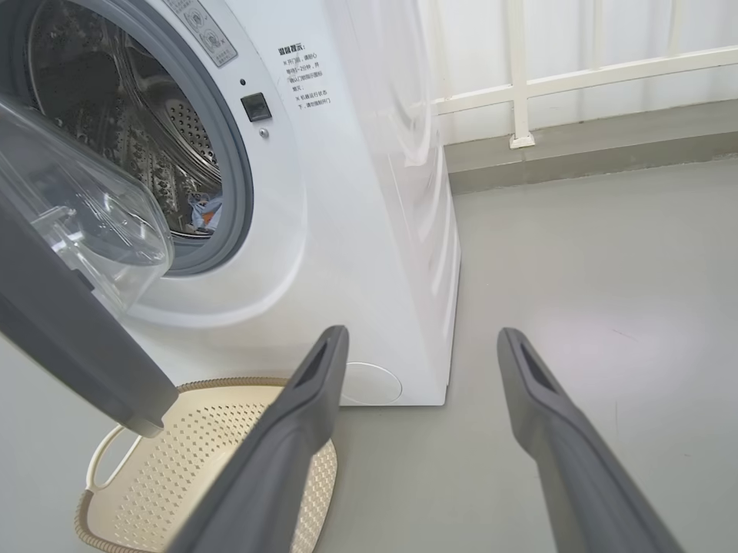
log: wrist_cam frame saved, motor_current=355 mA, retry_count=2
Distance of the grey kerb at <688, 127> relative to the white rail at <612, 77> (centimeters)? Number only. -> 24.3
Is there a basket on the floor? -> Yes, there is a basket on the floor.
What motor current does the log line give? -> 355 mA
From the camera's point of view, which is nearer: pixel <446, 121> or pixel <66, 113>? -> pixel <66, 113>
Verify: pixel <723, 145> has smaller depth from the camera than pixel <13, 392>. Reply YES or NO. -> YES
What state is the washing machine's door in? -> Open
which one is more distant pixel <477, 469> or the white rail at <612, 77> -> white rail at <612, 77>
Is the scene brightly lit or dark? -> The scene is brightly lit.
